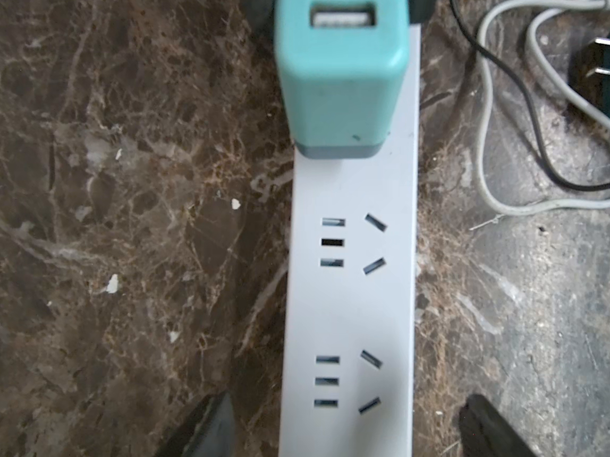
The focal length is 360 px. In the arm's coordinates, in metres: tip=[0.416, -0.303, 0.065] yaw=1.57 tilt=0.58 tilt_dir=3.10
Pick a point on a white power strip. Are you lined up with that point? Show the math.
White power strip: at (352, 288)
Spot straight below the gripper: (342, 383)
Gap right in the image ~ 0.003 m
Gap up in the image ~ 0.028 m
Image right, in the arm's axes = (cos(yaw), sin(yaw)) = (cos(1.57), sin(1.57)) = (0.001, 1.000)
Image up, in the arm's axes = (-sin(yaw), cos(yaw)) = (-1.000, 0.001)
Move = gap right * image right + gap up * image up = 0.003 * (0.001, 1.000) + 0.028 * (-1.000, 0.001) = (-0.028, 0.003) m
Target = tip + move = (0.416, -0.303) + (-0.028, 0.003) = (0.388, -0.300) m
Length of the move = sqrt((-0.028)**2 + 0.003**2) = 0.028 m
Lined up (within 0.02 m)? 0.028 >= 0.02, so no
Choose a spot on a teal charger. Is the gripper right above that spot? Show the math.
Teal charger: at (340, 74)
Spot straight below the gripper: (342, 383)
Gap right in the image ~ -0.002 m
Gap up in the image ~ 0.070 m
Image right, in the arm's axes = (cos(yaw), sin(yaw)) = (cos(1.57), sin(1.57)) = (0.001, 1.000)
Image up, in the arm's axes = (-sin(yaw), cos(yaw)) = (-1.000, 0.001)
Move = gap right * image right + gap up * image up = -0.002 * (0.001, 1.000) + 0.070 * (-1.000, 0.001) = (-0.070, -0.002) m
Target = tip + move = (0.416, -0.303) + (-0.070, -0.002) = (0.346, -0.305) m
Length of the move = sqrt((-0.070)**2 + (-0.002)**2) = 0.070 m
Lined up (within 0.02 m)? 0.070 >= 0.02, so no
